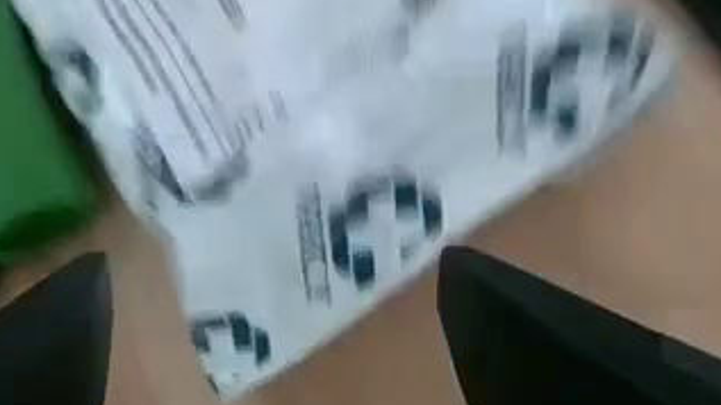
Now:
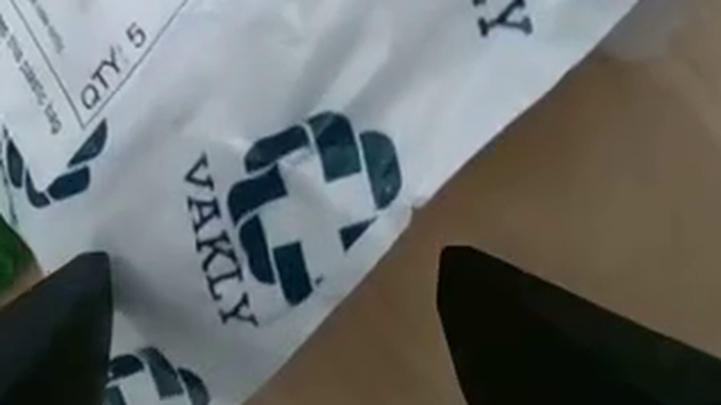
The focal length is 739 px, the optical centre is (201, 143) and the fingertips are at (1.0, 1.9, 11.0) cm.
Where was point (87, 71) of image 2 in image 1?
[233, 120]
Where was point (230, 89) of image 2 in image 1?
[340, 153]
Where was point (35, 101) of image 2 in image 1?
[185, 131]
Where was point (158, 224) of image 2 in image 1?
[272, 227]
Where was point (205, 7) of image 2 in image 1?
[332, 101]
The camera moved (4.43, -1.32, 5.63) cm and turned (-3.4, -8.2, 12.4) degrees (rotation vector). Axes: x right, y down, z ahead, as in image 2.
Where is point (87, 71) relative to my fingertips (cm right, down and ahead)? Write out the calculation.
Same point in image 1: (233, 120)
Lens distortion: small
With the camera's turn undone = (233, 120) rotated by (3.4, 8.2, -12.4) degrees = (329, 57)
Shift in x = 329 - 87 = 242 px
Pixels from centre = 329 - 201 = 128 px
Depth = (focal length * move right - pixels from centre * move ahead) / shift = (739 * 4.43 - 128 * 5.63) / 242 = (3273.77 - 720.64) / 242 = 2553.13 / 242 = 10.6 cm
Right of the camera = (x - centre x) * depth / focal length = (87 - 201) * 10.6 / 739 = -1.6 cm
Down from the camera = (y - centre y) * depth / focal length = (71 - 143) * 10.6 / 739 = -1.0 cm
Offset = (right, down, depth) - fingertips = (-1.6, -1.0, 10.6) - (1.0, 1.9, 11.0) = (-2.6, -2.9, -0.4) cm
Between the fingers? no
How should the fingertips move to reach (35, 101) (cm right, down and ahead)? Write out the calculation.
Same point in image 1: (185, 131)
Lens distortion: small
With the camera's turn undone = (185, 131) rotated by (3.4, 8.2, -12.4) degrees = (283, 79)
Shift in x = 283 - 35 = 248 px
Pixels from centre = 283 - 201 = 82 px
Depth = (focal length * move right - pixels from centre * move ahead) / shift = (739 * 4.43 - 82 * 5.63) / 248 = (3273.77 - 461.66) / 248 = 2812.11 / 248 = 11.3 cm
Right of the camera = (x - centre x) * depth / focal length = (35 - 201) * 11.3 / 739 = -2.5 cm
Down from the camera = (y - centre y) * depth / focal length = (101 - 143) * 11.3 / 739 = -0.6 cm
Offset = (right, down, depth) - fingertips = (-2.5, -0.6, 11.3) - (1.0, 1.9, 11.0) = (-3.5, -2.5, 0.3) cm
Between the fingers? no
